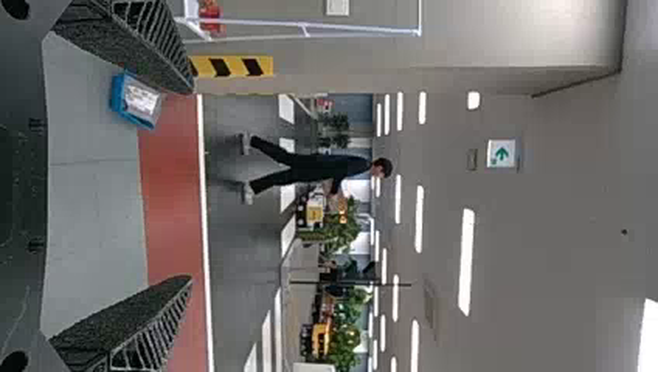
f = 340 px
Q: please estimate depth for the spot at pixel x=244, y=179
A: 4198 millimetres.
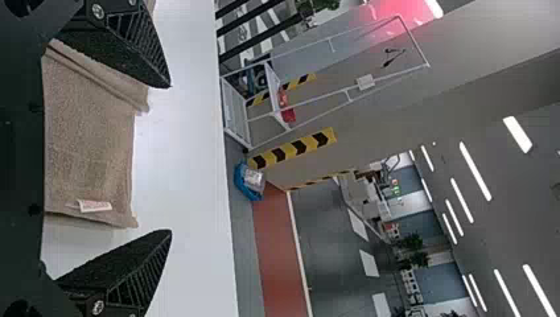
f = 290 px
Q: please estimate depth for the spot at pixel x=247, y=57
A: 3364 millimetres.
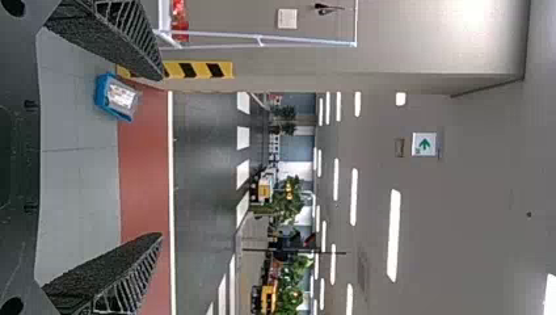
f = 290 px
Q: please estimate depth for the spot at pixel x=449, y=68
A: 1827 millimetres.
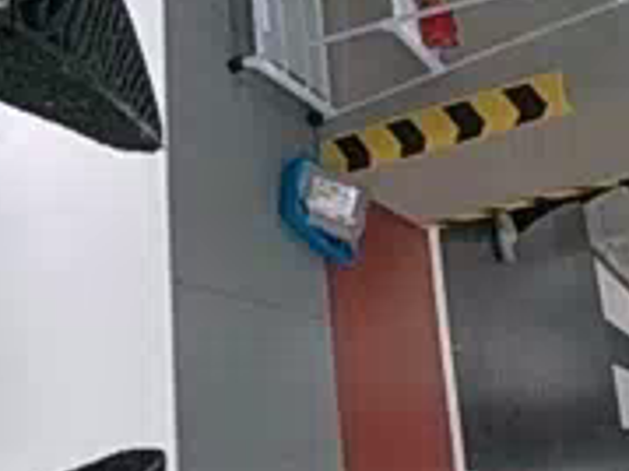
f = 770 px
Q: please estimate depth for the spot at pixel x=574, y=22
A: 2093 millimetres.
